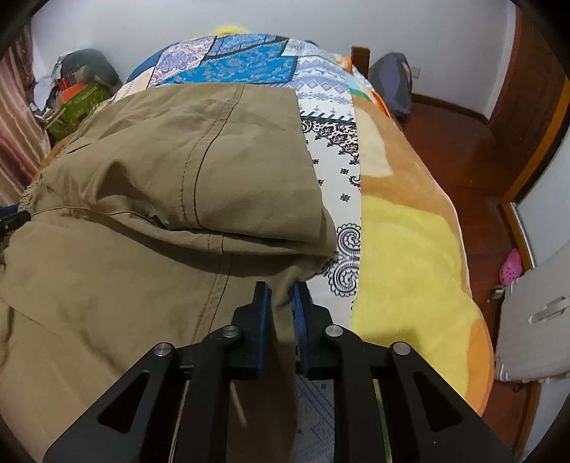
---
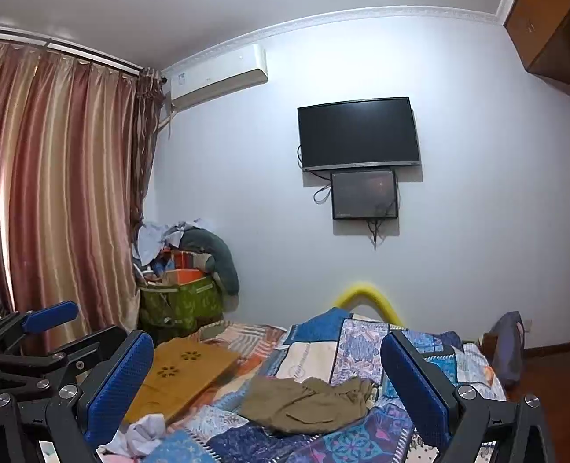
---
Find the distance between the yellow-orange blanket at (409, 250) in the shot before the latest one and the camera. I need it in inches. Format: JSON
{"value_in": 5.9}
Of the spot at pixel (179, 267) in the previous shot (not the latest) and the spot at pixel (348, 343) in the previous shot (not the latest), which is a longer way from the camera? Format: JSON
{"value": "spot at pixel (179, 267) in the previous shot (not the latest)"}
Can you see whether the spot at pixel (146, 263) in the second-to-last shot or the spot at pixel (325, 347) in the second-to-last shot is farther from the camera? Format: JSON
{"value": "spot at pixel (146, 263) in the second-to-last shot"}
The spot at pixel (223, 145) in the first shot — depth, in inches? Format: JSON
{"value_in": 5.8}
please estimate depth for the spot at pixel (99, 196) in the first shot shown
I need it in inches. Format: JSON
{"value_in": 5.7}
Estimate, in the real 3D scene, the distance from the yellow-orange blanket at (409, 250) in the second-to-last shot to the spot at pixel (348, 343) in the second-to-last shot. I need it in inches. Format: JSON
{"value_in": 4.5}
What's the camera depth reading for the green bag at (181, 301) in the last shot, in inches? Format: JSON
{"value_in": 62.4}
